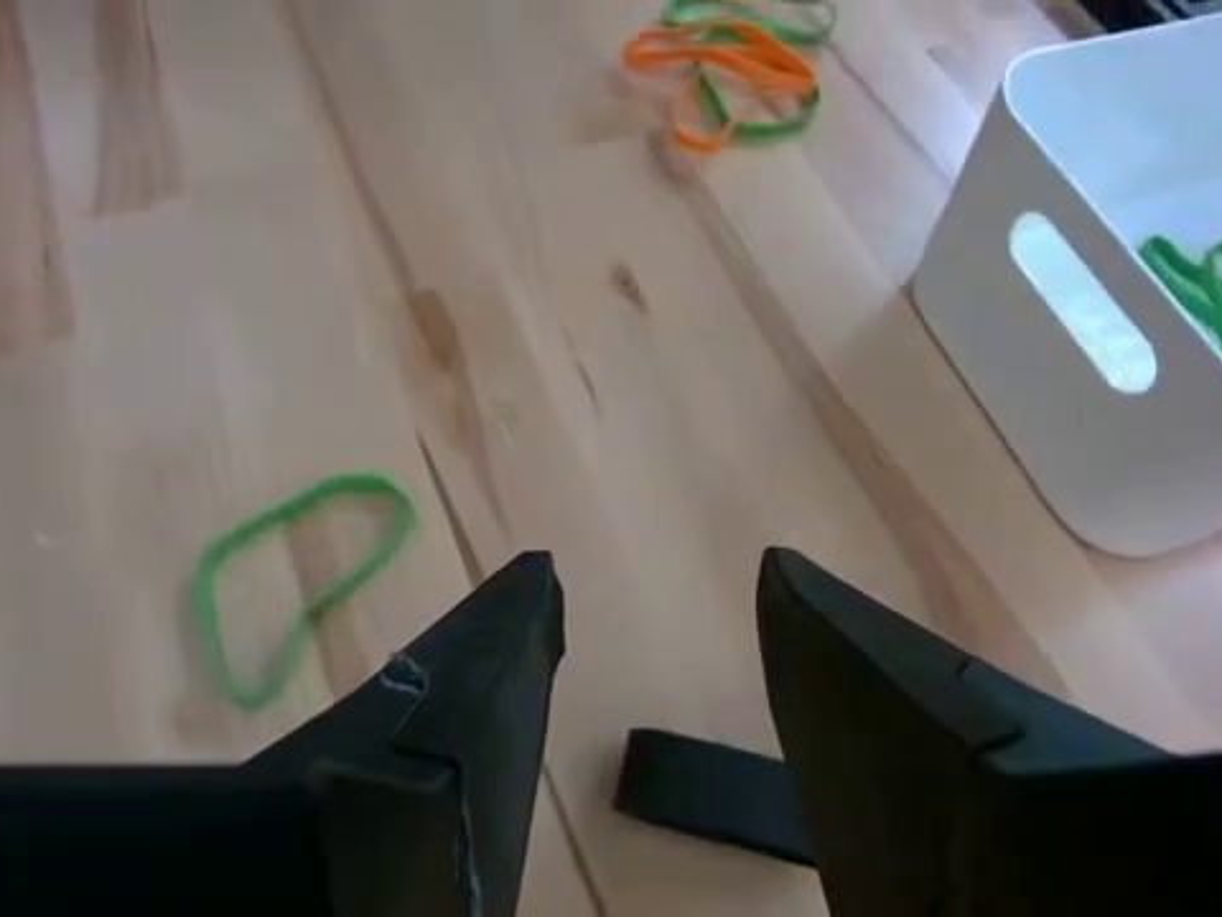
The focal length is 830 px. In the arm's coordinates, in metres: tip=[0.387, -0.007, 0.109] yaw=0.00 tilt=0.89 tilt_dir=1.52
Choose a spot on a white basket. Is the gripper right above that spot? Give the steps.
White basket: at (1167, 128)
Going straight down, the gripper lands at: (612, 755)
Gap right in the picture ~ 0.197 m
Gap up in the picture ~ 0.205 m
Picture right, in the arm's axes = (cos(yaw), sin(yaw)) = (cos(0.00), sin(0.00)) = (1.000, 0.000)
Picture up, in the arm's axes = (-sin(yaw), cos(yaw)) = (0.000, 1.000)
Move = gap right * picture right + gap up * picture up = 0.197 * (1.000, 0.000) + 0.205 * (0.000, 1.000) = (0.197, 0.205) m
New position = tip + move = (0.387, -0.007) + (0.197, 0.205) = (0.584, 0.198) m
Distance to move = sqrt(0.197**2 + 0.205**2) = 0.284 m
Lined up (within 0.02 m)? 0.284 >= 0.02, so no
